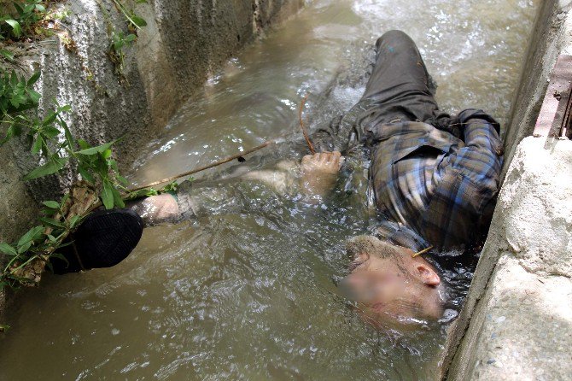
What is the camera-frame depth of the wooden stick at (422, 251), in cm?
222.1
